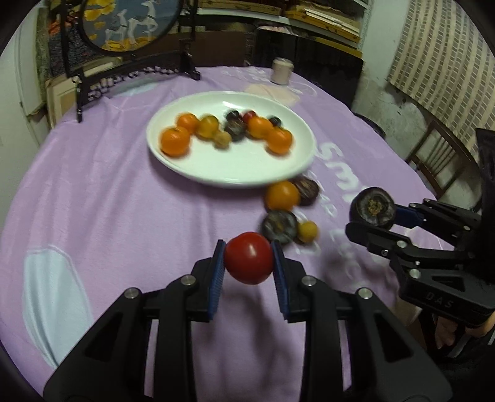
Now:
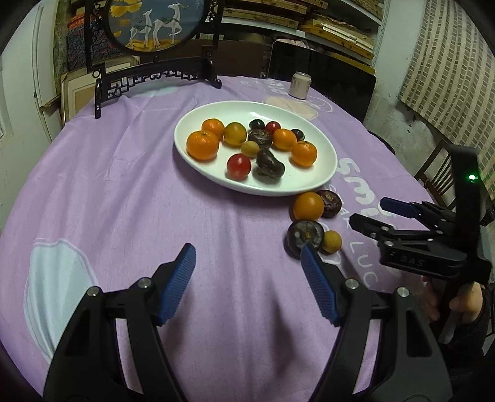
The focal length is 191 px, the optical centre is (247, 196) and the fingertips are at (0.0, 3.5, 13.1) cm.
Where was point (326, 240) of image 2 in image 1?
[301, 229]
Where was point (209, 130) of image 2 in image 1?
[181, 124]
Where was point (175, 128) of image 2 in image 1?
[148, 126]
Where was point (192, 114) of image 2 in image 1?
[167, 110]
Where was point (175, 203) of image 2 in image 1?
[149, 200]
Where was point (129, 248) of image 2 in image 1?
[108, 247]
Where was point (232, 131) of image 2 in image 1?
[205, 124]
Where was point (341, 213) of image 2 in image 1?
[320, 200]
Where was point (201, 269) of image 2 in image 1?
[174, 265]
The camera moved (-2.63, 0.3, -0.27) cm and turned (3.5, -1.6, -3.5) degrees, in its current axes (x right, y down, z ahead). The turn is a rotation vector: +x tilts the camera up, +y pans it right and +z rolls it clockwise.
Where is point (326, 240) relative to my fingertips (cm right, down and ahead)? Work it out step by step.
Same point in image 1: (301, 229)
Lens distortion: too large to triangulate
Depth by eye ≈ 18.5 cm
Right of the camera ≈ 8.4 cm
Down from the camera ≈ 4.6 cm
From the fingertips = (right, down, depth) - fingertips = (8.4, 4.6, 18.5) - (0.0, 3.5, 13.1) = (8.4, 1.1, 5.4) cm
Is that point where the fingertips would close? no
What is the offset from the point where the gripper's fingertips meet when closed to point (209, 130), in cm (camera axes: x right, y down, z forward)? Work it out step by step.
Same point in image 1: (181, 124)
Lens distortion: too large to triangulate
Depth by eye ≈ 27.1 cm
Right of the camera ≈ -5.8 cm
Down from the camera ≈ -10.0 cm
From the fingertips = (right, down, depth) - fingertips = (-5.8, -10.0, 27.1) - (0.0, 3.5, 13.1) = (-5.8, -13.5, 14.0) cm
Is that point where the fingertips would close? no
